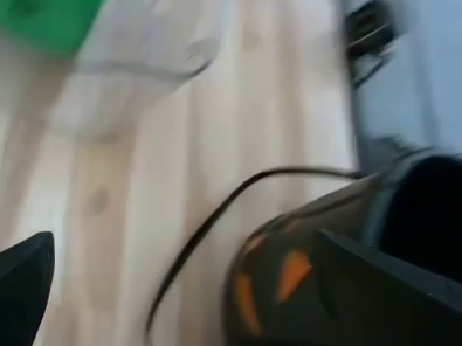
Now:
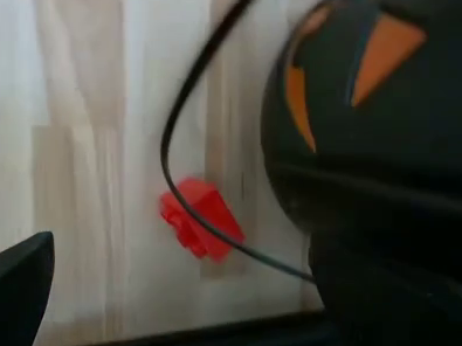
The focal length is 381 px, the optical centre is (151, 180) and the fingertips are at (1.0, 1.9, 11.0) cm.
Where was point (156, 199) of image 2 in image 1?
out of view
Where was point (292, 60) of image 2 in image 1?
[241, 270]
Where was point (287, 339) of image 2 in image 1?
out of view
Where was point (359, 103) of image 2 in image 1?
[281, 303]
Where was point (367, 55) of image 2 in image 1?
[284, 272]
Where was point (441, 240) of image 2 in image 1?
out of view
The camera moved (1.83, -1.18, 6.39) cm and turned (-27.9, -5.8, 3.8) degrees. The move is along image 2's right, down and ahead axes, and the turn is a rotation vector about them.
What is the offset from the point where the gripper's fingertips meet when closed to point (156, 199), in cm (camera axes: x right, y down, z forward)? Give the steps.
Same point in image 1: out of view, so can't triangulate
Depth ≈ 19.3 cm
Right of the camera = (x - centre x) × depth / focal length = (156 - 151) × 19.3 / 381 = 0.3 cm
Down from the camera = (y - centre y) × depth / focal length = (199 - 180) × 19.3 / 381 = 1.0 cm
Offset = (right, down, depth) - fingertips = (0.3, 1.0, 19.3) - (1.0, 1.9, 11.0) = (-0.7, -0.9, 8.3) cm
Would the fingertips close on that exact spot? no
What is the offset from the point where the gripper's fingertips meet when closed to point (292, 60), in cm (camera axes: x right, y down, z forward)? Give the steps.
Same point in image 1: (241, 270)
Lens distortion: small, but the shift is too small to rely on once the turn is undone
Depth ≈ 15.9 cm
Right of the camera = (x - centre x) × depth / focal length = (292 - 151) × 15.9 / 381 = 5.9 cm
Down from the camera = (y - centre y) × depth / focal length = (60 - 180) × 15.9 / 381 = -5.0 cm
Offset = (right, down, depth) - fingertips = (5.9, -5.0, 15.9) - (1.0, 1.9, 11.0) = (4.9, -6.9, 4.9) cm
Would the fingertips close on that exact spot? no
